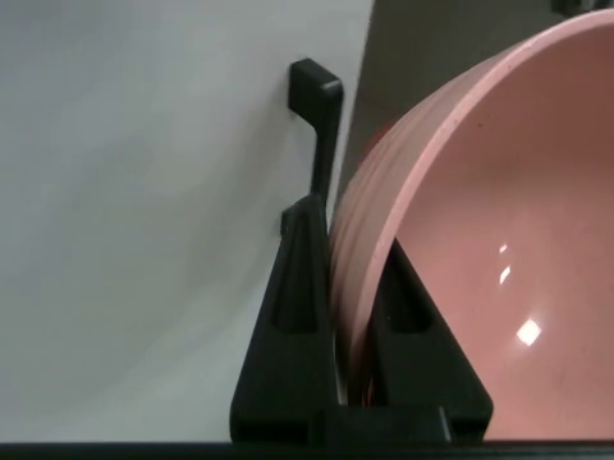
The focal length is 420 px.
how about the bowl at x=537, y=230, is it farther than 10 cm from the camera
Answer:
Yes.
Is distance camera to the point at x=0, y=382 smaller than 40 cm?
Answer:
Yes.
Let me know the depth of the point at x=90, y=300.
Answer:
Approx. 17.1 cm.
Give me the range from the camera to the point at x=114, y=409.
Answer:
Approx. 22.6 cm.
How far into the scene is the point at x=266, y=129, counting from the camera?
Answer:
Approx. 18.4 cm.
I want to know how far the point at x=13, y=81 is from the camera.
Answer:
Approx. 11.0 cm.
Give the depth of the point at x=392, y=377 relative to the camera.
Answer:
Approx. 6.8 cm.
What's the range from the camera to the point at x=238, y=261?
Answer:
Approx. 22.6 cm.
